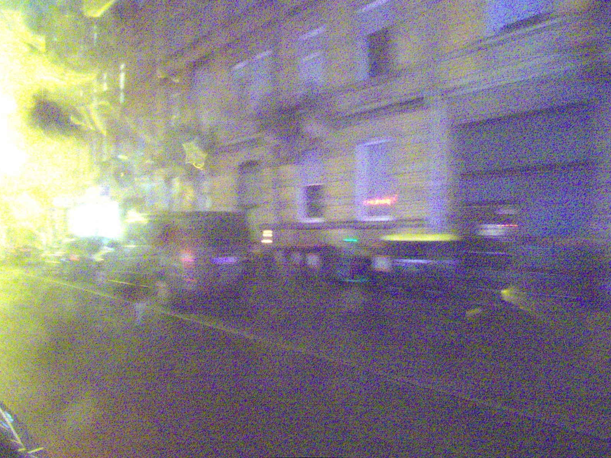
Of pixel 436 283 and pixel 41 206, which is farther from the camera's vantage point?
pixel 41 206

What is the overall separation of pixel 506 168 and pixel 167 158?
44.8 ft

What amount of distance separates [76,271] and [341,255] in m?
8.18

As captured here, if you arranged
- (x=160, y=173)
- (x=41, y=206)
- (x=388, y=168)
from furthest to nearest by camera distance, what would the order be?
(x=41, y=206) → (x=160, y=173) → (x=388, y=168)

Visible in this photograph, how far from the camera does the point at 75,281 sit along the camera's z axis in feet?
38.8

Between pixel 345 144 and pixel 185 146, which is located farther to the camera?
pixel 185 146

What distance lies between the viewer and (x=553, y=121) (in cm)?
746

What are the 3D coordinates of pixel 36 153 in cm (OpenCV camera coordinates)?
(-2087, -571, 2966)

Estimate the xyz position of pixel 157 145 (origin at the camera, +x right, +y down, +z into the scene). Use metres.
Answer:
(-6.84, -3.76, 17.62)

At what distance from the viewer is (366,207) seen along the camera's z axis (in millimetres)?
10373

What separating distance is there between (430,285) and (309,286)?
10.8 ft

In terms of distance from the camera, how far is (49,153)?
92.1 feet

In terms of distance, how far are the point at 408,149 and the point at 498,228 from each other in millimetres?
2711

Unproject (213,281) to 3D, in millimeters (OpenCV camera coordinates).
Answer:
(-1820, 1003, 7553)

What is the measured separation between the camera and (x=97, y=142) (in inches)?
870

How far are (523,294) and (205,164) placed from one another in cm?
1114

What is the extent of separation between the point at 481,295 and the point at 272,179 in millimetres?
7116

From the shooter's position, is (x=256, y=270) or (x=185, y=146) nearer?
(x=256, y=270)

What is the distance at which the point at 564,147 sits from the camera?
734cm

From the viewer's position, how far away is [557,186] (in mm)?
7435

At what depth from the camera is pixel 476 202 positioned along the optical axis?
333 inches

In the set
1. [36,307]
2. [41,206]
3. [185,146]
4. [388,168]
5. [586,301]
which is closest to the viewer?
[586,301]

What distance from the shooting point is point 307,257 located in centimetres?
1048
